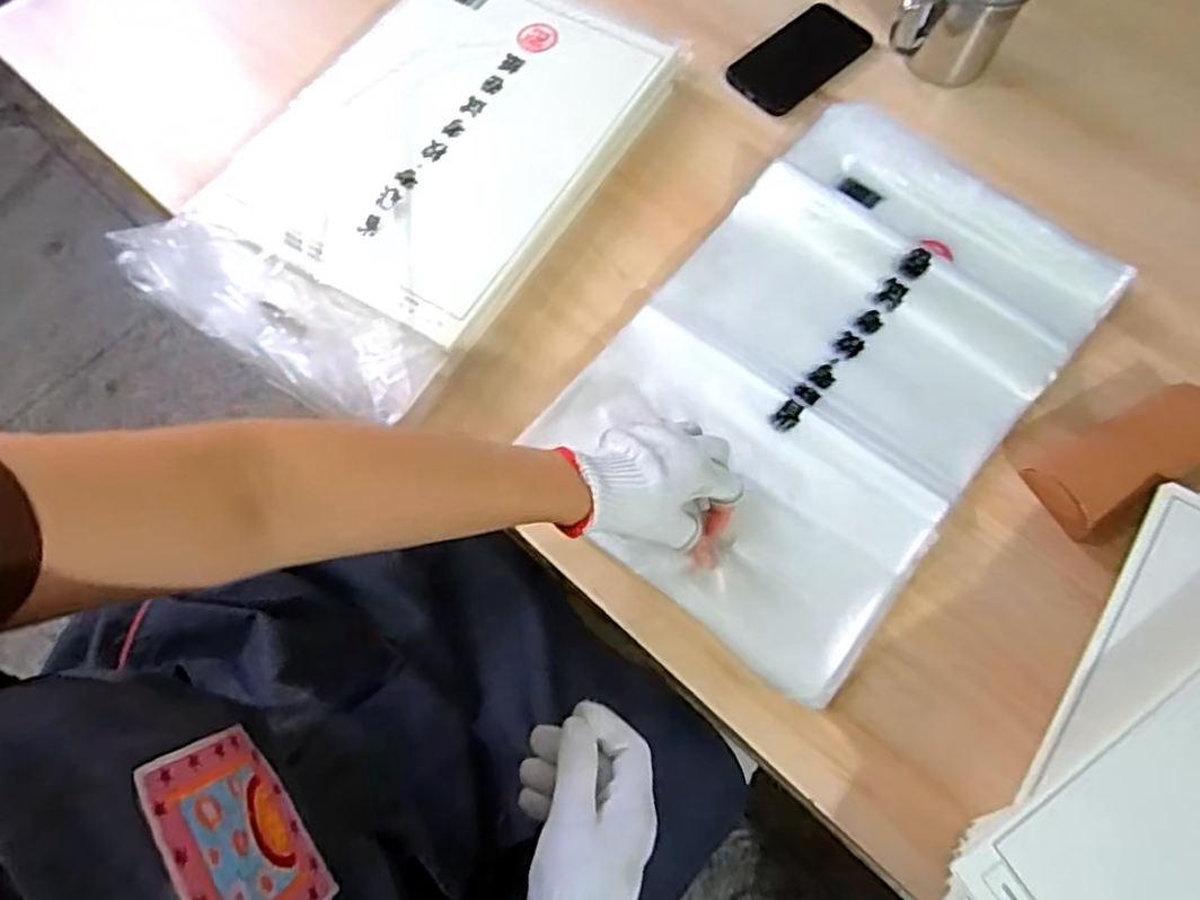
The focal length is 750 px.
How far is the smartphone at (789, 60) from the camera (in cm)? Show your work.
Opposite edges: (745, 98), (849, 17)
Actual span across the view ≈ 13.1 cm
Apparent span = sqrt((849 - 745)^2 + (98 - 17)^2) = 132 px
Depth = focal length * actual span / apparent span = 750 * 13.1 / 132 = 74.4 cm
